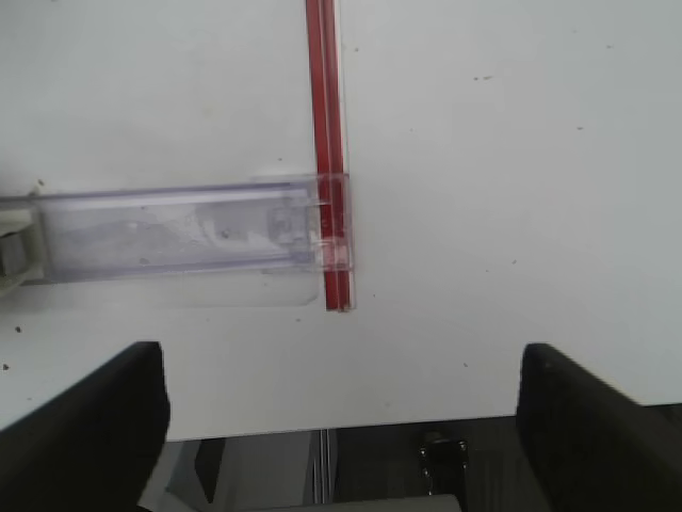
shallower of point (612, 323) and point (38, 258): point (38, 258)
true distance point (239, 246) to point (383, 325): 2.7 inches
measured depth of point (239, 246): 8.2 inches
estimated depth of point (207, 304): 8.4 inches
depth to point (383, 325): 8.7 inches
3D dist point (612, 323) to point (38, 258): 9.2 inches
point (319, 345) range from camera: 8.7 inches
